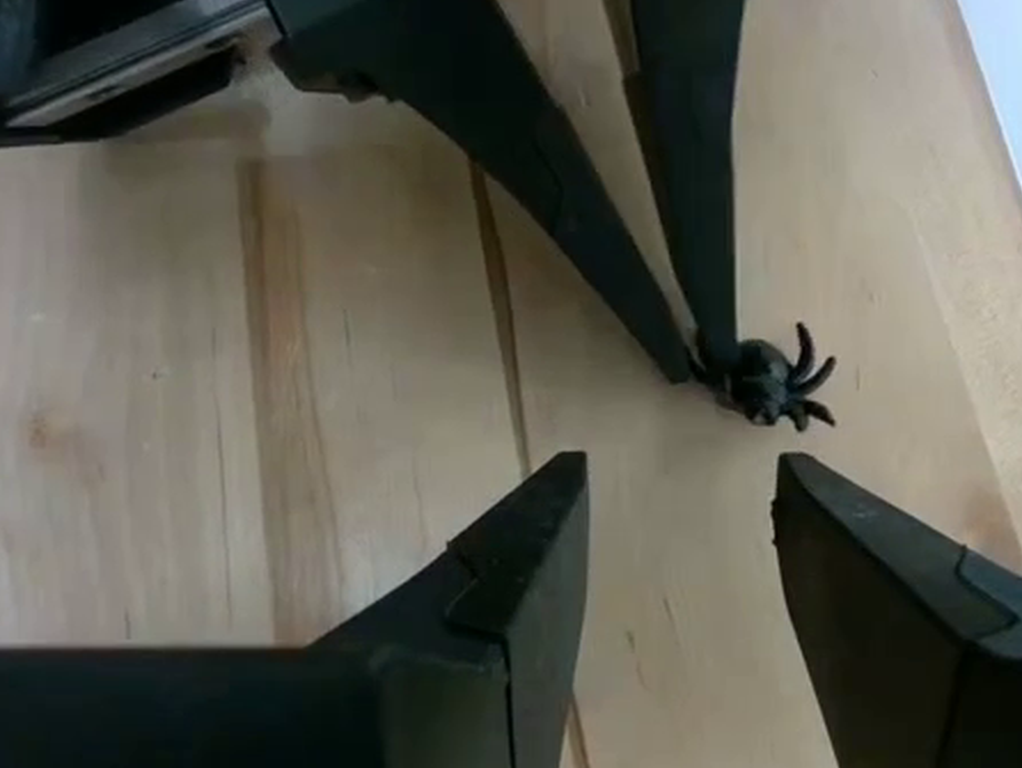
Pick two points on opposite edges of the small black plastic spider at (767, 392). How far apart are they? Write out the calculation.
True span: about 1.5 cm
Edge pixels: (760, 341), (772, 425)
Span in the image = sqrt((772 - 760)^2 + (425 - 341)^2) = 85 px
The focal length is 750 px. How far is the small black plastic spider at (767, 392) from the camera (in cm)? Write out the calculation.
Distance from the camera = focal length * true span / span in the image = 750 * 1.5 / 85 = 13.2 cm
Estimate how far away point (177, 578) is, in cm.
12.0
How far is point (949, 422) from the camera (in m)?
0.143
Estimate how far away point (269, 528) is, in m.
0.124
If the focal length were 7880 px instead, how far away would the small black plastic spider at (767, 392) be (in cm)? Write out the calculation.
Distance from the camera = focal length * true span / span in the image = 7880 * 1.5 / 85 = 139.1 cm
